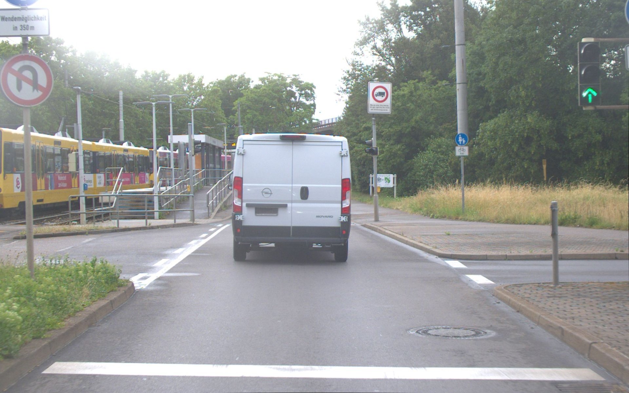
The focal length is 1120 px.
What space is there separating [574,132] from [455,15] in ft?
52.2

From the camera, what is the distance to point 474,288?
48.0 ft

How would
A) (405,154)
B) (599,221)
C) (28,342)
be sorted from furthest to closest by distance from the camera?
1. (405,154)
2. (599,221)
3. (28,342)

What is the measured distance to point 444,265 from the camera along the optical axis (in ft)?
59.9

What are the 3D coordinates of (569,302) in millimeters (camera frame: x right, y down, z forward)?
(2813, 1193, 12298)

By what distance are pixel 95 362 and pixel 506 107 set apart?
46.4m

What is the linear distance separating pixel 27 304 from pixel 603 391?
4575 millimetres

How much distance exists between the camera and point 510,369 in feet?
28.8

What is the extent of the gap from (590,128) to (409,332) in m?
38.6

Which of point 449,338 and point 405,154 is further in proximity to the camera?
point 405,154

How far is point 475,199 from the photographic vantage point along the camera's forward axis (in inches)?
1448

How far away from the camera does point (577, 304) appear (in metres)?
12.0

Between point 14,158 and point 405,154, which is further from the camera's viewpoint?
point 405,154

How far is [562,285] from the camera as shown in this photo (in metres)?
14.0

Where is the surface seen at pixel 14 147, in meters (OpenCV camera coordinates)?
(-11.09, -1.68, 41.81)

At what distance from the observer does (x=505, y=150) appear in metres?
49.1

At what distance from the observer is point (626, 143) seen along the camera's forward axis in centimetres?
4713

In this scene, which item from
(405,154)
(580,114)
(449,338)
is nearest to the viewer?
(449,338)

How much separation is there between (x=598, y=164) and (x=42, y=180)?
23.1 m

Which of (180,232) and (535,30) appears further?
(535,30)

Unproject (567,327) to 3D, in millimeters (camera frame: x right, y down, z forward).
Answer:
(2407, 1266, 10593)

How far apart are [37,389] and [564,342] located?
4.84 m

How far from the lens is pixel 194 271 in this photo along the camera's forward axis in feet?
53.5
